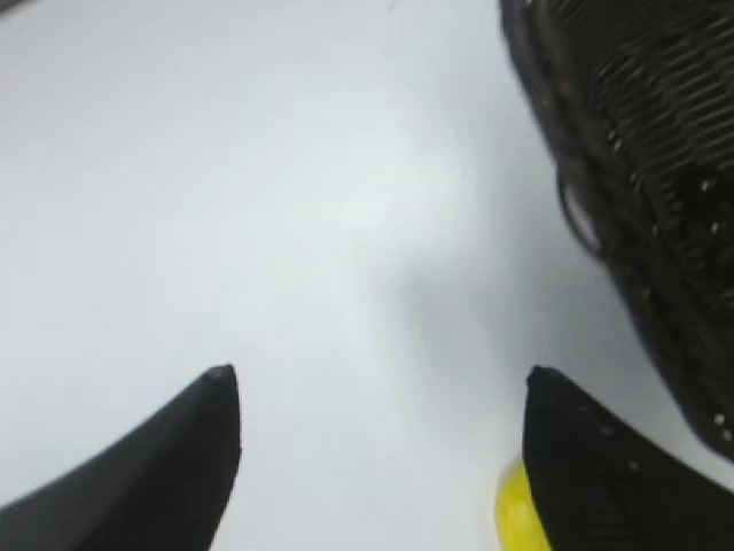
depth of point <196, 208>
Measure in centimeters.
roughly 30.5 cm

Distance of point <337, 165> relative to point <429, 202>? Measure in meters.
roughly 0.051 m

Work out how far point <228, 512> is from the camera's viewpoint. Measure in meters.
roughly 0.316 m

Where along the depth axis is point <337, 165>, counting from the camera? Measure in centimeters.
roughly 28.9 cm

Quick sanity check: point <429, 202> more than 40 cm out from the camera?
no

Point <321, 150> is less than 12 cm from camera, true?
no

